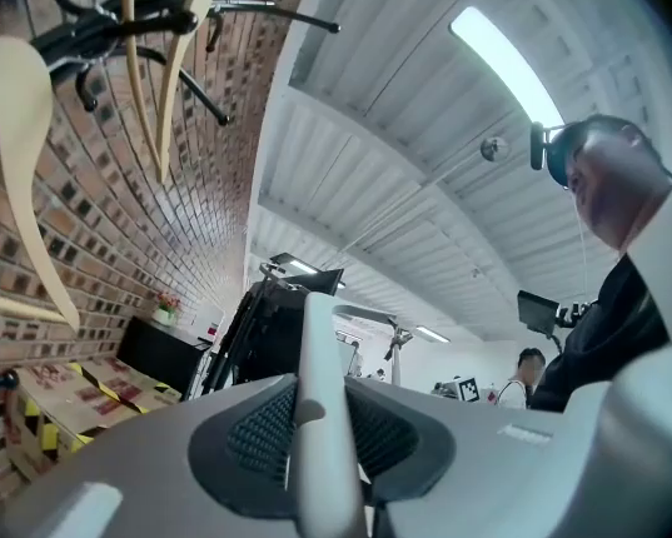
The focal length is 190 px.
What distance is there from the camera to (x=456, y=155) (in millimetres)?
1351

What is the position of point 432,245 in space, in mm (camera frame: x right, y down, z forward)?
(1284, -319, 2394)

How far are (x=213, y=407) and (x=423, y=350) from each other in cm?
596.1

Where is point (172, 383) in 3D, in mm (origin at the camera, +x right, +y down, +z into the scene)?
(-752, 525, 582)

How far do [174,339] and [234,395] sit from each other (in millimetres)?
967

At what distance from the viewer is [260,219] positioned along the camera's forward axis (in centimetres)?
301.0

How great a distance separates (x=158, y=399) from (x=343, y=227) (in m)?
2.61

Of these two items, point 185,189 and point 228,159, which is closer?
point 185,189

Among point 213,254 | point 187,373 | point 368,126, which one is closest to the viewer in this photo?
point 187,373

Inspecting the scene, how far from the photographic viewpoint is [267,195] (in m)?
2.46

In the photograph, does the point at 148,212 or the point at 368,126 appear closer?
the point at 148,212

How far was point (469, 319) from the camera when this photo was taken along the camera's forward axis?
12.439 feet

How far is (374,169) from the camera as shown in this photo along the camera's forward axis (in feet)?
5.75

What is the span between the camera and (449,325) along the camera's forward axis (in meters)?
3.99

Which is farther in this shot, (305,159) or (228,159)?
(305,159)

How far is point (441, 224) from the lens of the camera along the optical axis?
204.9 centimetres

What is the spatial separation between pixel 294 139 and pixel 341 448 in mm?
2144

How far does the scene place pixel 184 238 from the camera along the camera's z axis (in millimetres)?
910

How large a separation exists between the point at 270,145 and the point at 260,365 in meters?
2.08

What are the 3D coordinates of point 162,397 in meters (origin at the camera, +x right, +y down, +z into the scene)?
(-0.685, 0.505, 0.458)

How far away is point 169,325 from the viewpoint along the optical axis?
2.706 ft

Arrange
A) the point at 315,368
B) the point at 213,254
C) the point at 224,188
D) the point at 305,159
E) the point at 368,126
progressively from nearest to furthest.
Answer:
the point at 315,368, the point at 224,188, the point at 368,126, the point at 213,254, the point at 305,159

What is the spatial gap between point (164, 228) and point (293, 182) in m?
1.75
